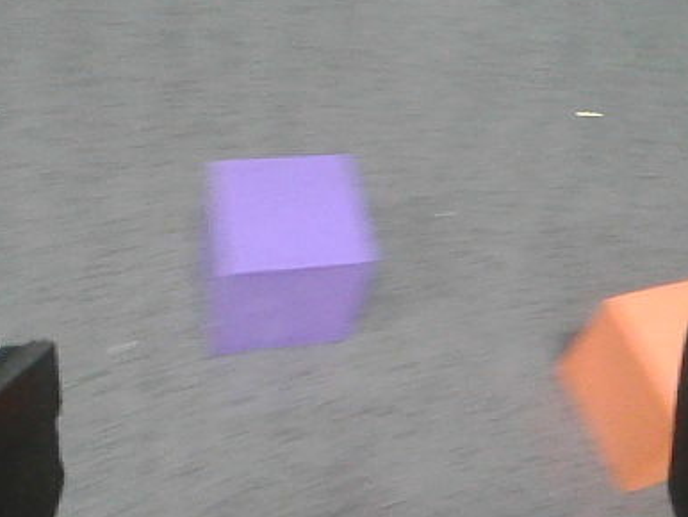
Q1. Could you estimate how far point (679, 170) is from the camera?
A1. approximately 51.1 cm

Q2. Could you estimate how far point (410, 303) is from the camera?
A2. approximately 42.0 cm

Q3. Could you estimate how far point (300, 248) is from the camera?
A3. approximately 35.5 cm

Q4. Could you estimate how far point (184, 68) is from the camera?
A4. approximately 49.7 cm

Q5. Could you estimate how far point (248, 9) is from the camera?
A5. approximately 54.0 cm

